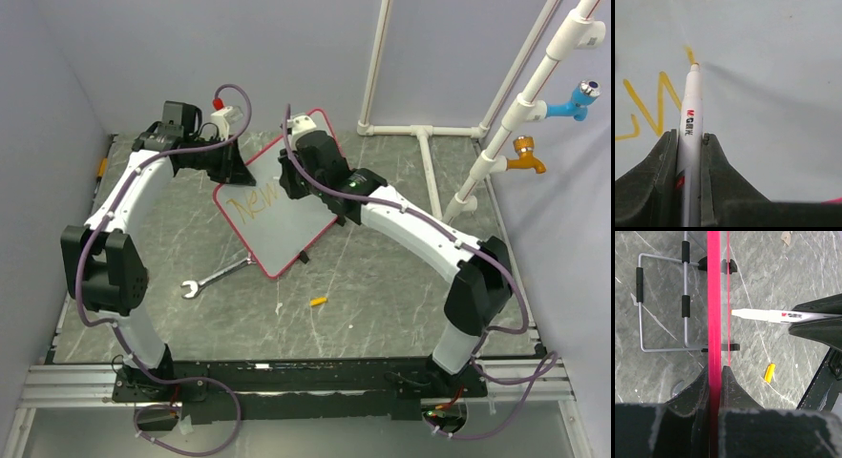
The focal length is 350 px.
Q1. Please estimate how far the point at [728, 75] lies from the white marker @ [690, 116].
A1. About 0.062 m

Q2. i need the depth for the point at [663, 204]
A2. About 0.072 m

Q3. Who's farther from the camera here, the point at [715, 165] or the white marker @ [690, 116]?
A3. The white marker @ [690, 116]

